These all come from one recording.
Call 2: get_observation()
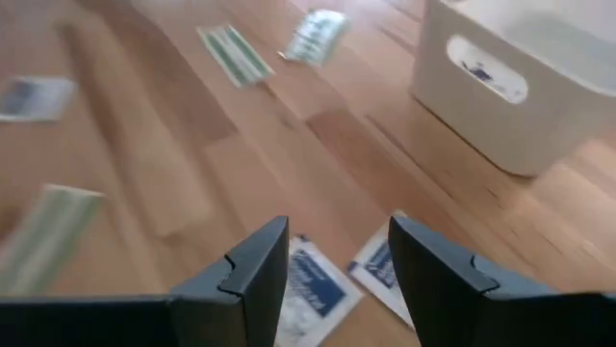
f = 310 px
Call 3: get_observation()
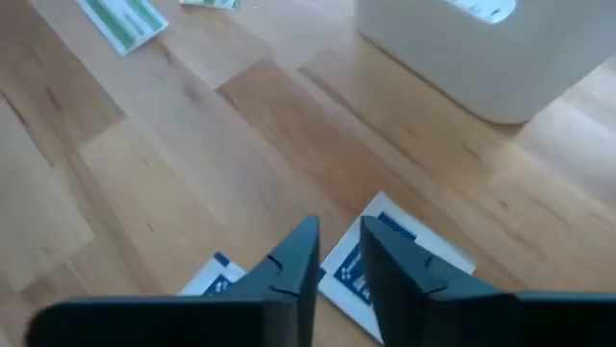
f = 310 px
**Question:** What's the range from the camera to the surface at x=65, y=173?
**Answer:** About 15.4 cm.

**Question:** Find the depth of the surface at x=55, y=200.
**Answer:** Around 14.8 cm.

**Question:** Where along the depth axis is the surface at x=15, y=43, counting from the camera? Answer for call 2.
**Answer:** 29.3 cm.

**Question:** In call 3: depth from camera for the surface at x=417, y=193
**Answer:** It's roughly 14.7 cm from the lens.

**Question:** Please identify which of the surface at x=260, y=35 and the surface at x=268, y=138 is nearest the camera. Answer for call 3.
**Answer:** The surface at x=268, y=138, by the look of it.

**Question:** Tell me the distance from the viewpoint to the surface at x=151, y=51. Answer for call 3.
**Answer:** Around 19.0 cm.

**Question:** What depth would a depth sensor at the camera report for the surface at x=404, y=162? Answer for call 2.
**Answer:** 22.1 cm.

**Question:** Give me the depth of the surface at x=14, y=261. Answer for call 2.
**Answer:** Around 17.7 cm.

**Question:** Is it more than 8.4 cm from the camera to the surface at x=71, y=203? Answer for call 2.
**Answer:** yes

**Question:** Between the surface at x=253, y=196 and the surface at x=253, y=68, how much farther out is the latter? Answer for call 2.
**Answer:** Roughly 7.3 cm farther from the camera.

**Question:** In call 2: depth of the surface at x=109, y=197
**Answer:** Approximately 20.2 cm.

